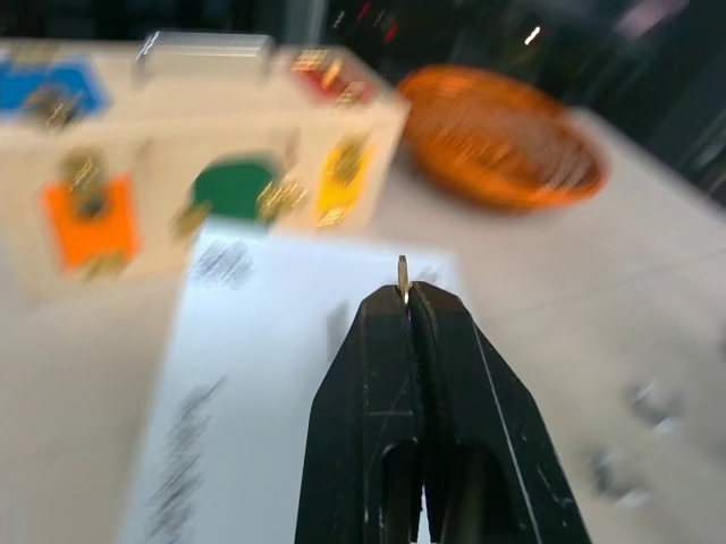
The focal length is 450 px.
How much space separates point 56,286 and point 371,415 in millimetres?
329

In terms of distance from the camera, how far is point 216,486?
0.376ft

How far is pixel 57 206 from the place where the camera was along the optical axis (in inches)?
10.63

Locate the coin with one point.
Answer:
(403, 273)

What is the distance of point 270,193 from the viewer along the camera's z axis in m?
0.364

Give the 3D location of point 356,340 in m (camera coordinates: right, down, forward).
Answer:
(-0.001, 0.011, 0.073)

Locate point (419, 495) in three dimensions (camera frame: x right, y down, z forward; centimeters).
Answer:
(0.8, 3.1, 6.2)

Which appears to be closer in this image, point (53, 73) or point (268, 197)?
point (53, 73)

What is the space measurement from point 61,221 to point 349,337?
0.280 m

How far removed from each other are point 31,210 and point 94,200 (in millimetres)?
34

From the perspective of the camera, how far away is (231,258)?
191 millimetres

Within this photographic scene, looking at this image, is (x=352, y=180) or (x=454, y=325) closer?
(x=454, y=325)

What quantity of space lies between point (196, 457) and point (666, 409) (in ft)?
1.300

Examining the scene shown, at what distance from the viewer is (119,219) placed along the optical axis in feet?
0.987

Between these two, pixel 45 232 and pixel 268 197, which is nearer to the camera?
pixel 45 232

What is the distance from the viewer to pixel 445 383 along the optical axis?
0.213 feet

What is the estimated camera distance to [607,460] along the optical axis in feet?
1.062

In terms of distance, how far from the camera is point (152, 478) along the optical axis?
0.368 feet
